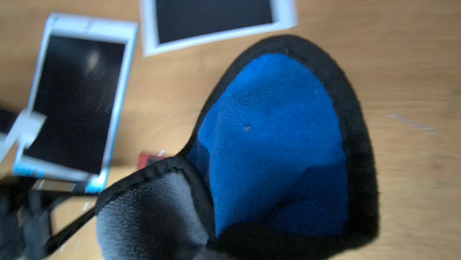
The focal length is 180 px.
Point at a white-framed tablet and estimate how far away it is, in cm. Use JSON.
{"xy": [213, 11], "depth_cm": 30.3}
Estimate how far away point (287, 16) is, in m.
0.29
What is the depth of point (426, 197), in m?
0.24
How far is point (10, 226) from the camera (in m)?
0.17
